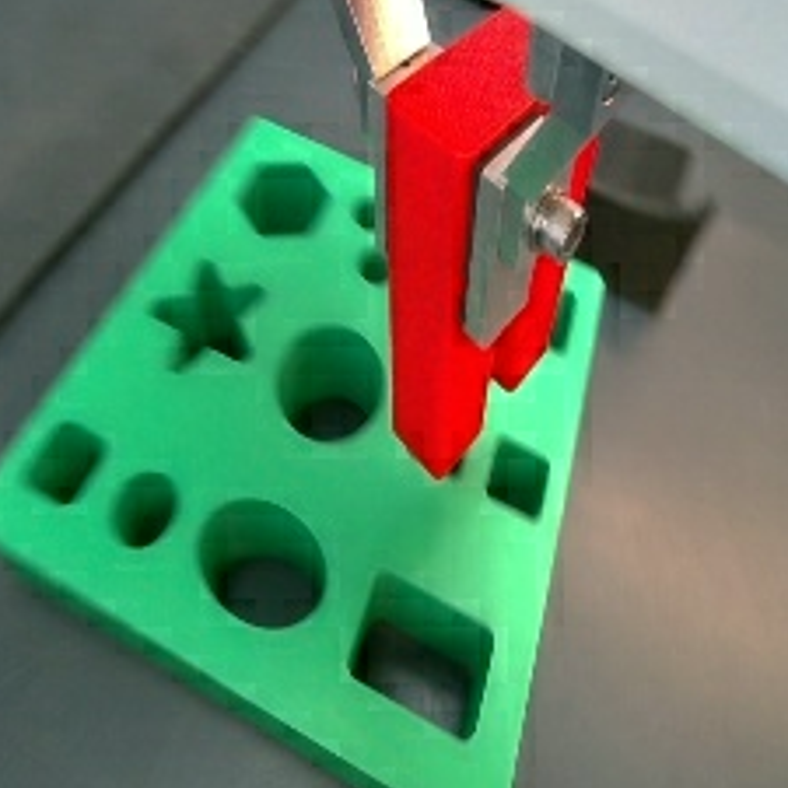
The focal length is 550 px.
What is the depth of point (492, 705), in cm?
20.9
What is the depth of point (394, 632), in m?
0.264
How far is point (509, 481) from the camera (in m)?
0.281
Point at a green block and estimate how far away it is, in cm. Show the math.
Position in the image: (218, 474)
Edge pixels: (118, 301), (549, 577)
Span in the image = sqrt((549 - 118)^2 + (577 - 301)^2) = 512 px
Actual span: about 22.8 cm
Depth = focal length * actual span / span in the image = 550 * 22.8 / 512 = 24.5 cm
